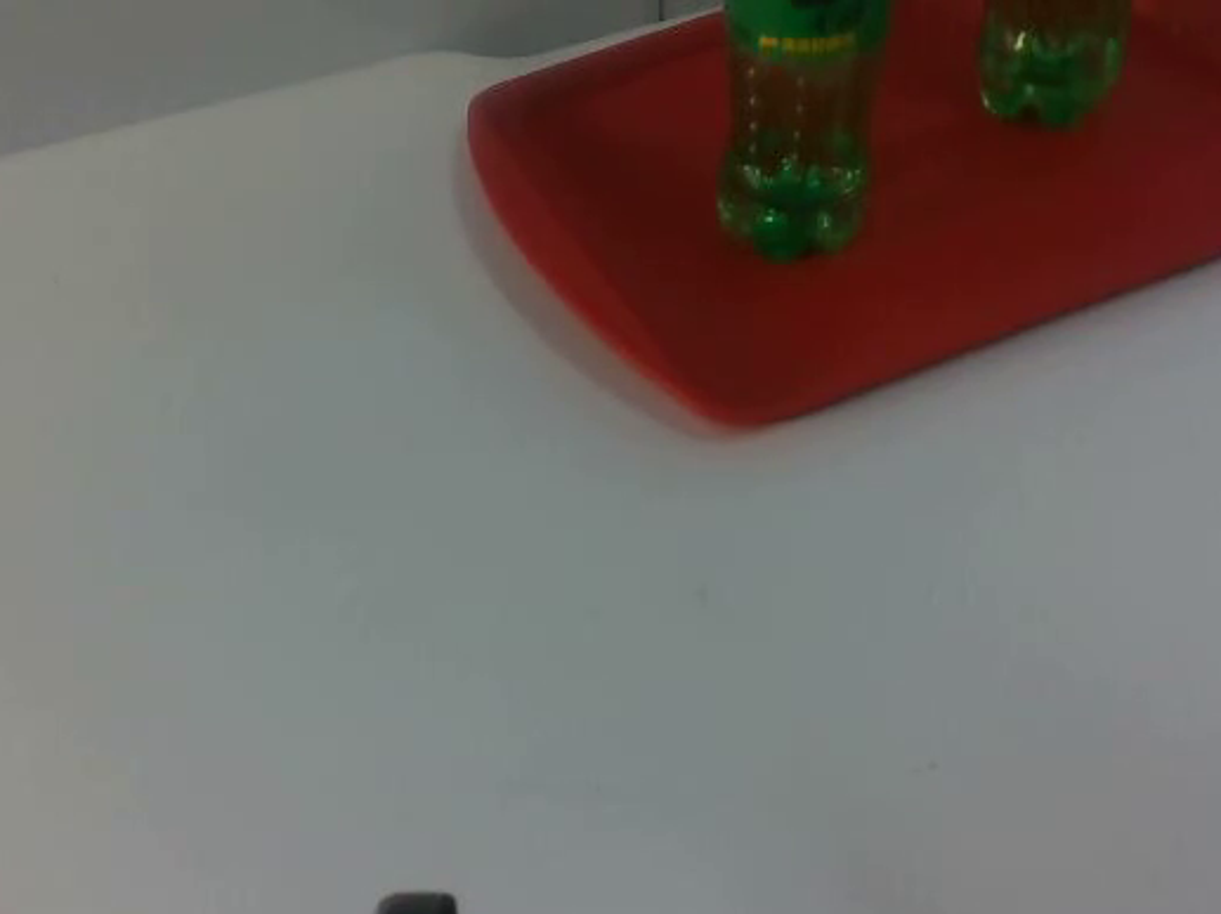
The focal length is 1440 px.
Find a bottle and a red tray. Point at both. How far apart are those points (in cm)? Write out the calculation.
Bottle: at (806, 57), depth: about 53.8 cm
Red tray: at (1000, 230), depth: about 61.6 cm
Offset in the image plane: about 10.8 cm
Depth offset = 61.6 - 53.8 = 7.8 cm
Straight-line distance = sqrt(offset in the image plane^2 + depth offset^2) = sqrt(10.8^2 + 7.8^2) = 13.3 cm
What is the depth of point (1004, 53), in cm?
65.1
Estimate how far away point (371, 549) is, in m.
0.534
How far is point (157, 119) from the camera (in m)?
0.732
